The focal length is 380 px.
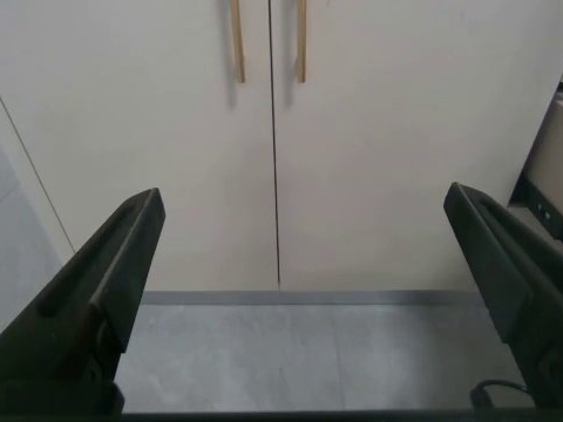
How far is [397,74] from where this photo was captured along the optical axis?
52.8 cm

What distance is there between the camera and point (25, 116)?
1.865ft

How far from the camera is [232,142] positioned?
0.593m

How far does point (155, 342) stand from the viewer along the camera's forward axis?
2.691ft

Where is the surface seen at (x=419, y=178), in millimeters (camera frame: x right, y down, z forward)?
(226, -53, 630)

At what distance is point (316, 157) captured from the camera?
609 mm

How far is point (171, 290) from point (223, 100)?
1.435 ft

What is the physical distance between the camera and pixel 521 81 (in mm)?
531

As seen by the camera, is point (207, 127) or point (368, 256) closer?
point (207, 127)

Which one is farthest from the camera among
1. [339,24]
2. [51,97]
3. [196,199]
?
[196,199]

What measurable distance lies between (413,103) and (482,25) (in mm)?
124

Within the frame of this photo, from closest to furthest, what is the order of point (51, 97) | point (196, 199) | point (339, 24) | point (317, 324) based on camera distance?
point (339, 24), point (51, 97), point (196, 199), point (317, 324)

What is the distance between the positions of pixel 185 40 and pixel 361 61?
235 millimetres

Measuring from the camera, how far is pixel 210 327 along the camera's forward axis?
84.9 cm

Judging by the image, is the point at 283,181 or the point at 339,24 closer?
the point at 339,24

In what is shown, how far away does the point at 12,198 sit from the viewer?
2.043 ft

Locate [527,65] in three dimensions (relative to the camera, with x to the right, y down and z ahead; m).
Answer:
(0.333, -0.198, 0.518)

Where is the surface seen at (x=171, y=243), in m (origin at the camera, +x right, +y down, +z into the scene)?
(-0.208, 0.061, 0.722)

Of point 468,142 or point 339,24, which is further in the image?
point 468,142

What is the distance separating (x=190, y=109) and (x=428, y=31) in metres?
0.340

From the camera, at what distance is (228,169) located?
62.2 centimetres

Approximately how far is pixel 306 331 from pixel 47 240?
55.2 centimetres

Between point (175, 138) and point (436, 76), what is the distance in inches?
15.34
